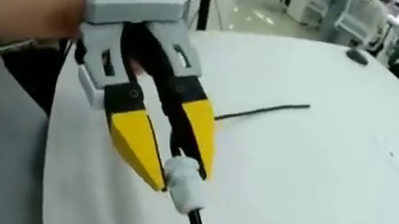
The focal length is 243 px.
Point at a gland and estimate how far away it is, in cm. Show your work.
Pixel: (187, 180)
Edge pixels: (176, 155), (192, 210)
Size in the image = √((192 − 176)² + (210 − 155)²) = 57 px
Physical size ≈ 3.2 cm
Distance from the camera = focal length × physical size / size in the image = 243 × 3.2 / 57 = 13.6 cm
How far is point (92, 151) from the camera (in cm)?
29.8
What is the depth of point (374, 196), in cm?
30.3
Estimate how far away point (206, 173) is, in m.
0.138
